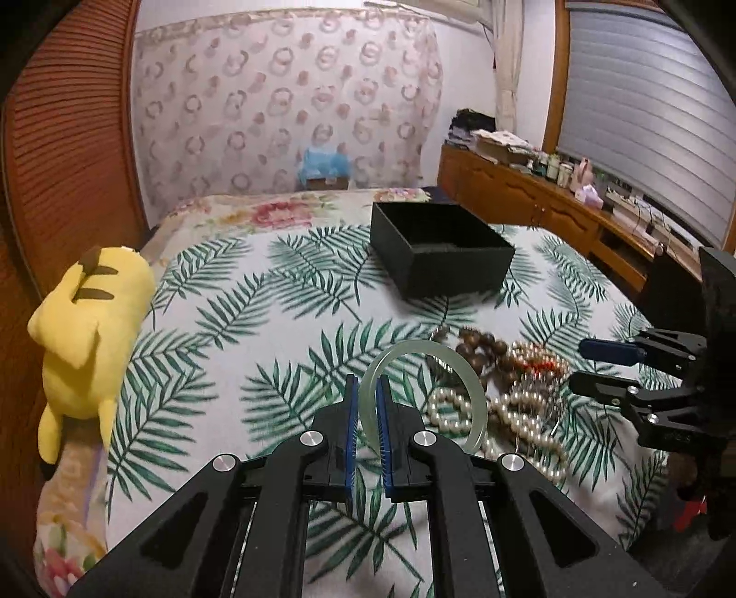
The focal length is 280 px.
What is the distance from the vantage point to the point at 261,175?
5.914 feet

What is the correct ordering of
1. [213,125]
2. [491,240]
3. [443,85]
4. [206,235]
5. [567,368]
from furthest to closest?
[443,85]
[213,125]
[206,235]
[491,240]
[567,368]

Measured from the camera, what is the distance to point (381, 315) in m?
0.260

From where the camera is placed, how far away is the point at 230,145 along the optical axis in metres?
1.569

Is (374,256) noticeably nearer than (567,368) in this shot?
No

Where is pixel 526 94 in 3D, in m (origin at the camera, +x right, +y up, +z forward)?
(1.210, 1.658, 1.406)

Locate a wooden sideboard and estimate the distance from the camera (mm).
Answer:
[552,216], 1229 mm

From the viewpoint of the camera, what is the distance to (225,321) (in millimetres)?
239

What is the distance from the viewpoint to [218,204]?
1143 millimetres

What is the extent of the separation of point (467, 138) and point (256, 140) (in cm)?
156.6

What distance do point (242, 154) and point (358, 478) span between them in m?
2.133

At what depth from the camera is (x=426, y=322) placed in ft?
0.846

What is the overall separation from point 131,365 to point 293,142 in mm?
2033

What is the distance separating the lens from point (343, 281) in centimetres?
29.6

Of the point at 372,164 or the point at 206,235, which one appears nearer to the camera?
the point at 206,235

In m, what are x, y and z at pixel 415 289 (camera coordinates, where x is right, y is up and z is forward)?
(0.046, 0.023, 0.269)

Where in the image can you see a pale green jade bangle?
(468, 379)

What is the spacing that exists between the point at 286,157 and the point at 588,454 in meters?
2.189

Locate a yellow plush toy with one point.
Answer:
(88,331)

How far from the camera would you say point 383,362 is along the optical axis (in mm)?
148

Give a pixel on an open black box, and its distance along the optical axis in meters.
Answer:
(442,251), 0.245 meters
